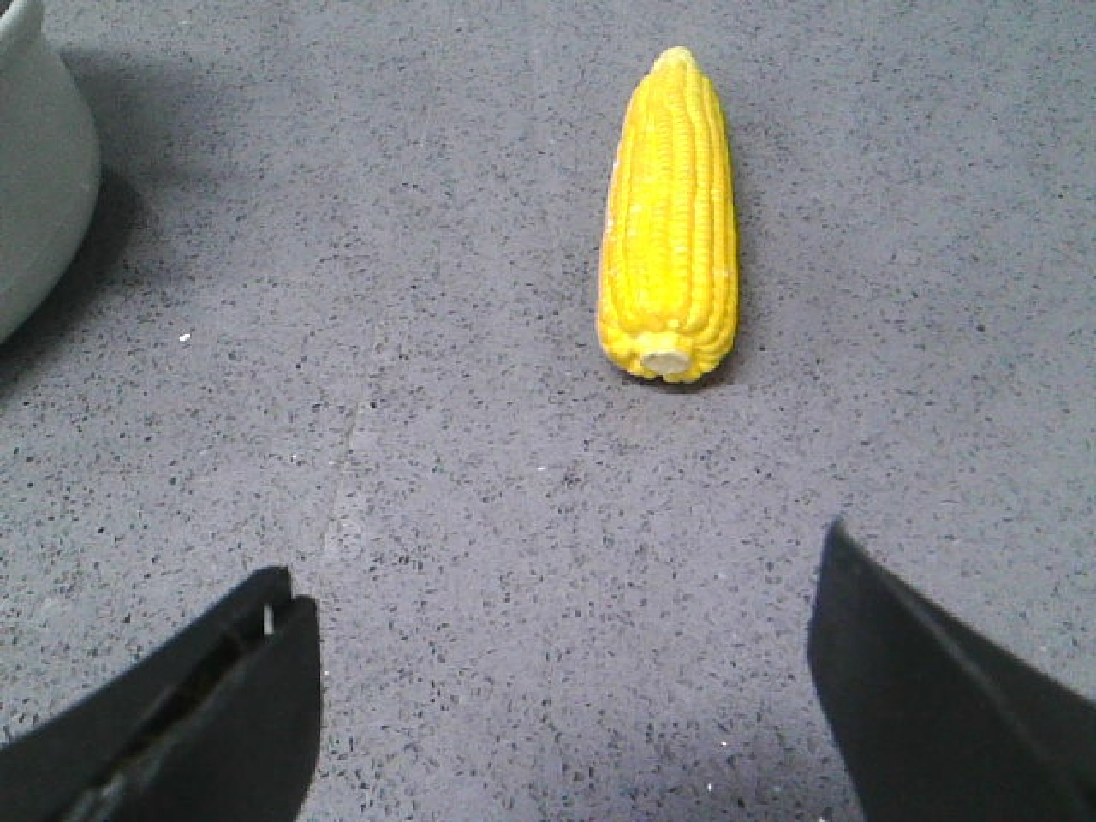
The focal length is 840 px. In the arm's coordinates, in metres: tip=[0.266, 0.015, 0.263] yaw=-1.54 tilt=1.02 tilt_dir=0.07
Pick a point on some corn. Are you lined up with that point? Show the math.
Corn: at (672, 213)
Going straight down, the gripper lands: below the image
Offset right in the image ≈ 0.037 m
Offset up in the image ≈ 0.196 m
Image right, in the arm's axes = (cos(yaw), sin(yaw)) = (cos(-1.54), sin(-1.54)) = (0.031, -1.000)
Image up, in the arm's axes = (-sin(yaw), cos(yaw)) = (1.000, 0.031)
Move = offset right × image right + offset up × image up = 0.037 × (0.031, -1.000) + 0.196 × (1.000, 0.031) = (0.197, -0.031) m
New position = tip + move = (0.266, 0.015) + (0.197, -0.031) = (0.463, -0.016) m
Distance to move = √(0.197² + (-0.031)²) = 0.199 m
Lined up (within 0.02 m)? 0.199 ≥ 0.02, so no
